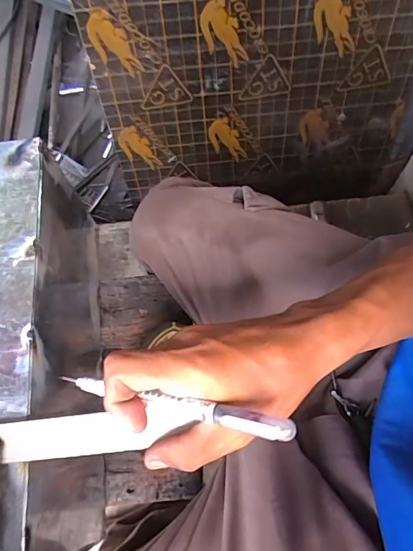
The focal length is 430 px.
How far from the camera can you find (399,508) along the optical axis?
0.308m

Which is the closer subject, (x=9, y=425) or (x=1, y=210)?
(x=9, y=425)

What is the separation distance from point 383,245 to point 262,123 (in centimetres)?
44.7

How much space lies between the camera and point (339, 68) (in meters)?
0.718

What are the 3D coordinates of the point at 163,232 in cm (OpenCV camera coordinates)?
(-4.7, -4.7, 46.2)

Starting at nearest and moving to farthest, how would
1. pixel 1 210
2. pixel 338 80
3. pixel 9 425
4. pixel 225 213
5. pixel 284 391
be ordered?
pixel 284 391, pixel 9 425, pixel 1 210, pixel 225 213, pixel 338 80

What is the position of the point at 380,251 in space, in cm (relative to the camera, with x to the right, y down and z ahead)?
(17.9, -2.5, 43.7)

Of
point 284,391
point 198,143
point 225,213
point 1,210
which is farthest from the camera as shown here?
point 198,143

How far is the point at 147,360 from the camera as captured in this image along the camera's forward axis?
0.246 m

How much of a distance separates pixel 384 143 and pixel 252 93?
0.302 metres

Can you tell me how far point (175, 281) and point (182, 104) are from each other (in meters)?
0.430

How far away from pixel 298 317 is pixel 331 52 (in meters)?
0.586

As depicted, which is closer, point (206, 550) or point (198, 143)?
point (206, 550)

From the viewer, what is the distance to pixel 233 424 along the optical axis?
231mm

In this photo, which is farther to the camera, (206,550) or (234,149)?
(234,149)

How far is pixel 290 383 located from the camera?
0.833ft

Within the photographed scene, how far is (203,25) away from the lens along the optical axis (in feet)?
2.148

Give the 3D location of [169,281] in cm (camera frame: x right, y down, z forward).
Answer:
(-4.0, 0.7, 47.0)

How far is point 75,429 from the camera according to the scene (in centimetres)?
28.3

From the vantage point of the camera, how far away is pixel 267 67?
713mm

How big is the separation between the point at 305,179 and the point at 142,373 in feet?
2.522

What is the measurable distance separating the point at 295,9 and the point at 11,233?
56.3 cm

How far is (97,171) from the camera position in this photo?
3.701 feet
